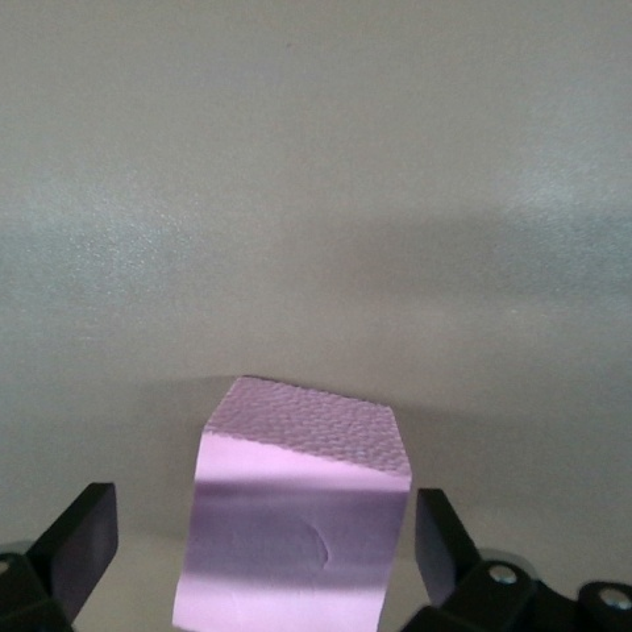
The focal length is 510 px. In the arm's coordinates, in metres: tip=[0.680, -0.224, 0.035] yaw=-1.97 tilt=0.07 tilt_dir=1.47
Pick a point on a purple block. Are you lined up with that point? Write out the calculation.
Purple block: pixel (304, 477)
Going straight down, the gripper lands at: (267, 514)
Offset right in the picture ~ 0.014 m
Offset up in the picture ~ 0.021 m
Picture right, in the arm's axes = (cos(yaw), sin(yaw)) = (cos(-1.97), sin(-1.97)) = (-0.389, -0.921)
Picture up, in the arm's axes = (-sin(yaw), cos(yaw)) = (0.921, -0.389)
Move = offset right * picture right + offset up * picture up = 0.014 * (-0.389, -0.921) + 0.021 * (0.921, -0.389) = (0.014, -0.021) m
New position = tip + move = (0.680, -0.224) + (0.014, -0.021) = (0.694, -0.245) m
Distance to move = sqrt(0.014**2 + (-0.021)**2) = 0.025 m
Lined up (within 0.02 m)? 0.025 >= 0.02, so no
